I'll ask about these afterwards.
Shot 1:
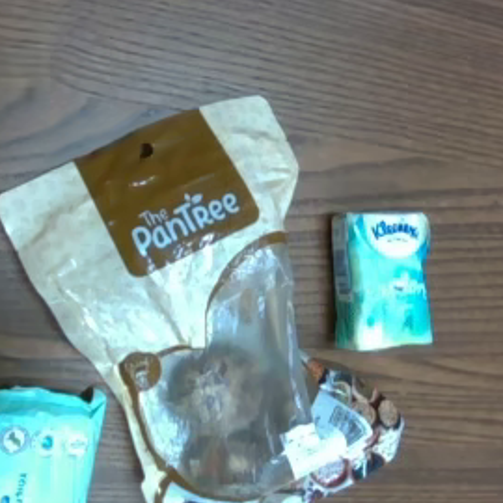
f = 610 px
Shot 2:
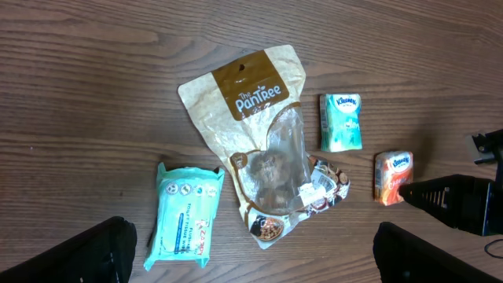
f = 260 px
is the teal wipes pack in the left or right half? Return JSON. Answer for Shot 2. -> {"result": "right"}
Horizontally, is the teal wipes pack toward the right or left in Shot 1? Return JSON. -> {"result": "left"}
